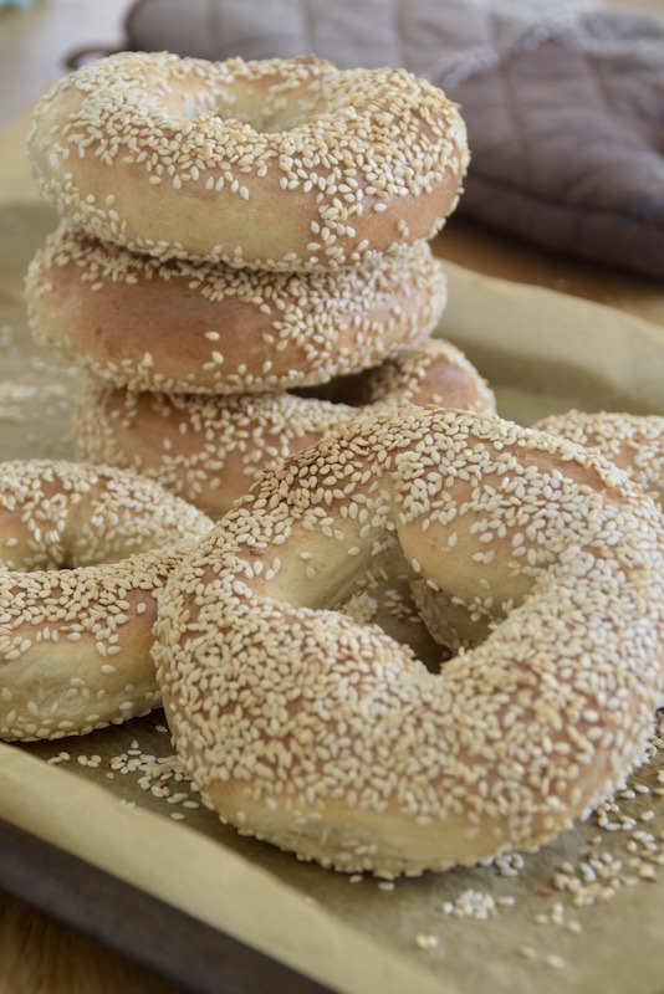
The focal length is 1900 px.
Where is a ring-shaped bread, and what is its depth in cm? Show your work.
Position in the image: (248, 157)
Endpoints: (27, 145), (464, 168)
Span in pixels = √((464 − 27)² + (168 − 145)²) = 438 px
Physical span ≈ 10.3 cm
Distance = focal length × physical span / span in pixels = 1900 × 10.3 / 438 = 44.7 cm
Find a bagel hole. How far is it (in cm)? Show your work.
Position in the image: (398, 620)
Endpoints: (363, 589), (447, 660)
Span in pixels = √((447 − 363)² + (660 − 589)²) = 110 px
Physical span ≈ 2.6 cm
Distance = focal length × physical span / span in pixels = 1900 × 2.6 / 110 = 44.9 cm
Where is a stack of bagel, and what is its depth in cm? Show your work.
Position in the image: (243, 257)
Endpoints: (75, 444), (418, 82)
Span in pixels = √((418 − 75)² + (444 − 82)²) = 499 px
Physical span ≈ 12.2 cm
Distance = focal length × physical span / span in pixels = 1900 × 12.2 / 499 = 46.5 cm
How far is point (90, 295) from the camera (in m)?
0.47
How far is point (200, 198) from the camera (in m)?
0.44
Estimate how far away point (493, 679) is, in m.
0.37
